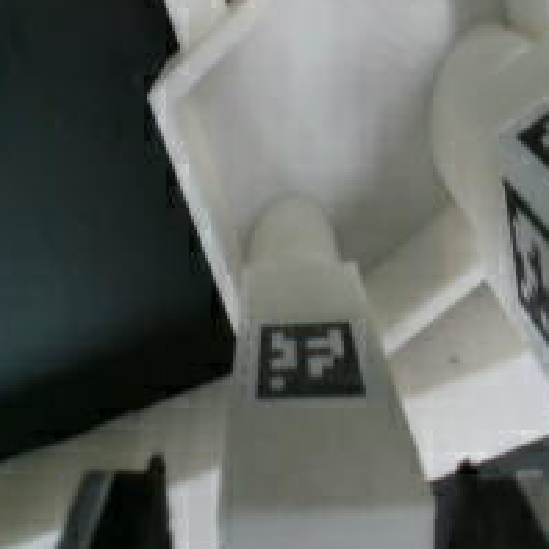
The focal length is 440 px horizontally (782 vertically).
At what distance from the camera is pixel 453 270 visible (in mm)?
133

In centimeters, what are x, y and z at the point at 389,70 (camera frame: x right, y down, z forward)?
(3.7, -3.7, 14.2)

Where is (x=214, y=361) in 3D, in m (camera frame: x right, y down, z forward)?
(-0.022, 0.018, 0.165)

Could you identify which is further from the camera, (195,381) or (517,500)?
(195,381)

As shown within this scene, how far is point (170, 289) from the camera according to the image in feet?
0.516

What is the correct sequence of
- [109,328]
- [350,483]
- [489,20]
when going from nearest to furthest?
[350,483]
[489,20]
[109,328]

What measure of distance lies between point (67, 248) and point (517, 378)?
0.151 meters

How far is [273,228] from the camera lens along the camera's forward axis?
0.139m

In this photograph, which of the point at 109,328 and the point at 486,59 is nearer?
the point at 486,59

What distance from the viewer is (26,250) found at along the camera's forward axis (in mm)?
151

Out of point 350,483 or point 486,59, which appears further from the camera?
point 486,59

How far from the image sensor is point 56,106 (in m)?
0.141

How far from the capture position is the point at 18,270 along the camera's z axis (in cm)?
15.3

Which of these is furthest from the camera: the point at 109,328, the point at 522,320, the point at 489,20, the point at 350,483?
the point at 109,328

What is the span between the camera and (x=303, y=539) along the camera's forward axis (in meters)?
0.063

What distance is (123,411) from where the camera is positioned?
16.7 centimetres

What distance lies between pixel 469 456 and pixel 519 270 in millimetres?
54

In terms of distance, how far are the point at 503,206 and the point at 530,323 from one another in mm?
17

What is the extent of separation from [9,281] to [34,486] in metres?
0.042

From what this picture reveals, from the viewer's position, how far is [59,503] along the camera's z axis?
0.150 meters

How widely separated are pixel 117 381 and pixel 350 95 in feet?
0.335

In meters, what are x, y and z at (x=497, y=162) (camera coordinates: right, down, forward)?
(0.054, -0.015, 0.105)

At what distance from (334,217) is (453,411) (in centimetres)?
5.3
